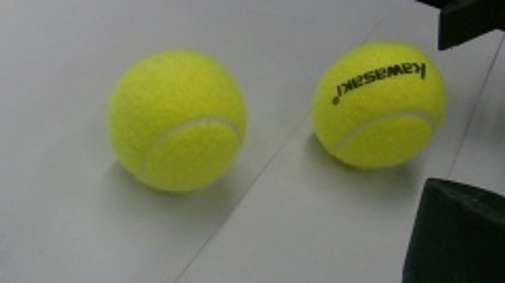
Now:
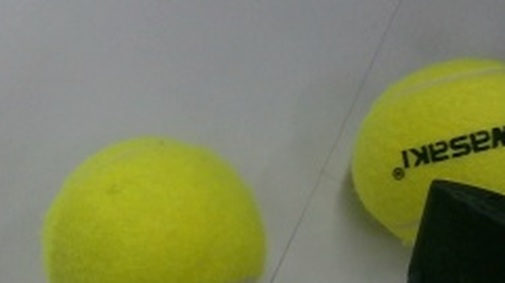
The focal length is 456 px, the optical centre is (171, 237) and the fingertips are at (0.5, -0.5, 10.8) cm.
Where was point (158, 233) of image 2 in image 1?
[182, 77]
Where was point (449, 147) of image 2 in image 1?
[363, 78]
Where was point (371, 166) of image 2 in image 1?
[320, 103]
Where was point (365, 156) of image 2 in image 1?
[317, 98]
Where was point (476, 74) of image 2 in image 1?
[382, 46]
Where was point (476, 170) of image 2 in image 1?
[379, 90]
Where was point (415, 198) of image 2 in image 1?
[346, 113]
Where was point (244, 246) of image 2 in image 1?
[231, 100]
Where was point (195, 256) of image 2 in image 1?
[203, 92]
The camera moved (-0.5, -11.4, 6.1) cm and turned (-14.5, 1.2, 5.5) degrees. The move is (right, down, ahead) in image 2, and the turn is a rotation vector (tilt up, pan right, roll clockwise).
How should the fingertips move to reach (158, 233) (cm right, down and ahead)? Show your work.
In image 1: (182, 77)
Lens distortion: small
With the camera's turn undone = (182, 77) rotated by (14.5, -1.2, -5.5) degrees = (150, -68)
Parallax in y = -68 - 233 = -301 px
Pixels from centre = -68 - 237 = -305 px
Depth = (focal length × move down - pixels from centre × move ahead) / parallax = (456 × (-11.4) - (-305) × 6.1) / (-301) = (-5198.4 - (-1860.5)) / (-301) = -3337.9 / (-301) = 11.1 cm
Right of the camera = (x - centre x) × depth / focal length = (158 - 171) × 11.1 / 456 = -0.3 cm
Down from the camera = (y - centre y) × depth / focal length = (233 - 237) × 11.1 / 456 = -0.1 cm
Offset = (right, down, depth) - fingertips = (-0.3, -0.1, 11.1) - (0.5, -0.5, 10.8) = (-0.8, 0.4, 0.3) cm
Would the fingertips close on that exact spot? yes
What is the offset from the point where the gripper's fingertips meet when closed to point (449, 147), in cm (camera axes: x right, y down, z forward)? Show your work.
In image 1: (363, 78)
Lens distortion: small
With the camera's turn undone = (363, 78) rotated by (14.5, -1.2, -5.5) degrees = (354, -86)
Parallax in y = -86 - 147 = -233 px
Pixels from centre = -86 - 237 = -323 px
Depth = (focal length × move down - pixels from centre × move ahead) / parallax = (456 × (-11.4) - (-323) × 6.1) / (-233) = (-5198.4 - (-1970.3)) / (-233) = -3228.1 / (-233) = 13.9 cm
Right of the camera = (x - centre x) × depth / focal length = (449 - 171) × 13.9 / 456 = 8.5 cm
Down from the camera = (y - centre y) × depth / focal length = (147 - 237) × 13.9 / 456 = -2.7 cm
Offset = (right, down, depth) - fingertips = (8.5, -2.7, 13.9) - (0.5, -0.5, 10.8) = (8.0, -2.2, 3.1) cm
Would the fingertips close on that exact spot? no
